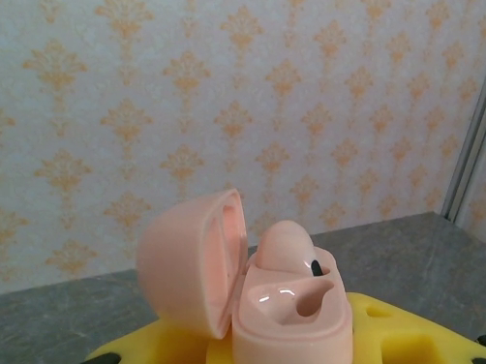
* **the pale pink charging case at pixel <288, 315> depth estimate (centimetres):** 7
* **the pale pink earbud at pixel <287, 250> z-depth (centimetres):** 8
